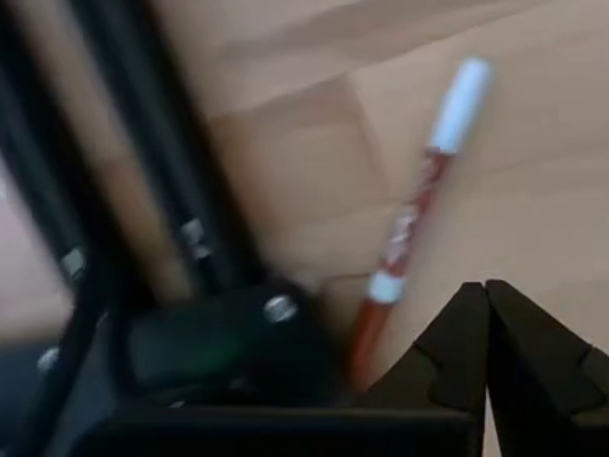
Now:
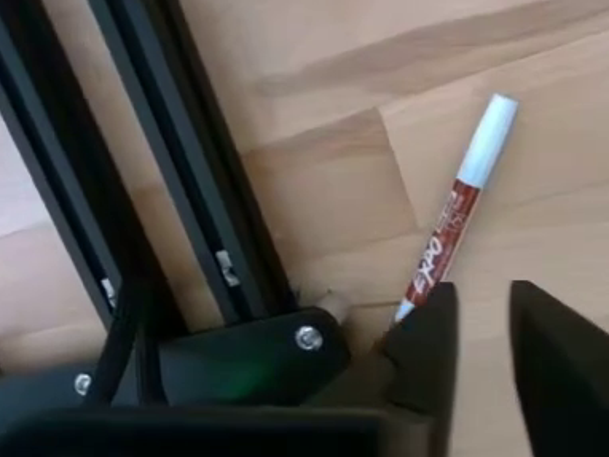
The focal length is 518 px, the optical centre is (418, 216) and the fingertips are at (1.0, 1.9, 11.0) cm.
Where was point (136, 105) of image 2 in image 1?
[101, 73]
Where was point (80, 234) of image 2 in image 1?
[42, 209]
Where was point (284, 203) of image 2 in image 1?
[253, 171]
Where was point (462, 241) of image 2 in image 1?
[436, 209]
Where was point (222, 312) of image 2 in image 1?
[191, 285]
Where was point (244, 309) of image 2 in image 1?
[214, 282]
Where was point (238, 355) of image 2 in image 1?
[210, 329]
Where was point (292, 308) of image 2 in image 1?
[262, 279]
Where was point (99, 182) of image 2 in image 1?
[60, 155]
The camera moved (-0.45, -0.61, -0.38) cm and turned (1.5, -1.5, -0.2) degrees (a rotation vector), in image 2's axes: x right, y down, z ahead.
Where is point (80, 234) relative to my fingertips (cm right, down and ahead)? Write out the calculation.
Match in image 1: (42, 209)
Lens distortion: small
With the camera's turn undone = (42, 209) rotated by (-1.5, 1.5, 0.2) degrees = (62, 221)
Parallax in x = 62 - 80 = -18 px
Pixels from centre = 62 - 418 = -356 px
Depth = (focal length × move right - pixels from centre × move ahead) / parallax = (518 × (-0.45) - (-356) × (-0.38)) / (-18) = (-233.1 - 135.28) / (-18) = -368.38 / (-18) = 20.5 cm
Right of the camera ≈ -13.6 cm
Down from the camera ≈ 0.8 cm
From the fingertips = (right, down, depth) - fingertips = (-13.6, 0.8, 20.5) - (1.0, 1.9, 11.0) = (-14.6, -1.1, 9.5) cm
If I closed now, would that point be between the fingertips? no
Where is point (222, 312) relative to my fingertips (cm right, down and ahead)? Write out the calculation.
Match in image 1: (191, 285)
Lens distortion: small
With the camera's turn undone = (191, 285) rotated by (-1.5, 1.5, 0.2) degrees = (206, 297)
Parallax in x = 206 - 222 = -16 px
Pixels from centre = 206 - 418 = -212 px
Depth = (focal length × move right - pixels from centre × move ahead) / parallax = (518 × (-0.45) - (-212) × (-0.38)) / (-16) = (-233.1 - 80.56) / (-16) = -313.66 / (-16) = 19.6 cm
Right of the camera = (x - centre x) × depth / focal length = (222 - 418) × 19.6 / 518 = -7.4 cm
Down from the camera = (y - centre y) × depth / focal length = (312 - 216) × 19.6 / 518 = 3.6 cm
From the fingertips = (right, down, depth) - fingertips = (-7.4, 3.6, 19.6) - (1.0, 1.9, 11.0) = (-8.4, 1.7, 8.6) cm
If I closed now, would that point be between the fingertips? no
